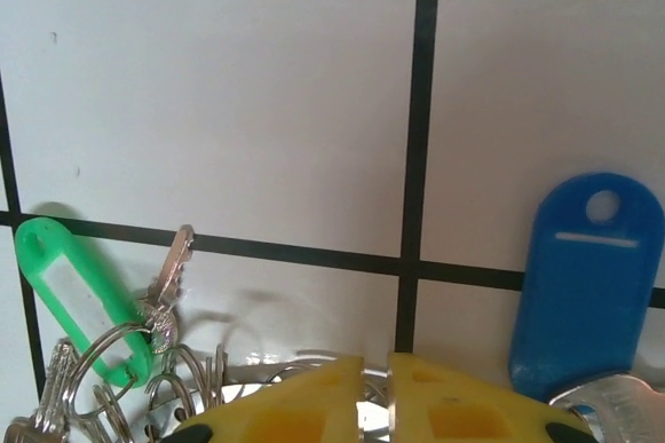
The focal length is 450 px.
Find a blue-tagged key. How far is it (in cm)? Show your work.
Location: (599, 234)
Edge pixels: (525, 277), (649, 300)
Size in the image = √((649 - 525)² + (300 - 277)²) = 126 px
Real size ≈ 2.2 cm
Distance = focal length · real size / size in the image = 450 · 2.2 / 126 = 7.9 cm
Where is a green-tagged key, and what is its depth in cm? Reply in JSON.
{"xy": [87, 302], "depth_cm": 11.2}
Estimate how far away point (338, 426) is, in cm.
6.4
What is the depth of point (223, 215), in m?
0.099
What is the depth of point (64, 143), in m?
0.104
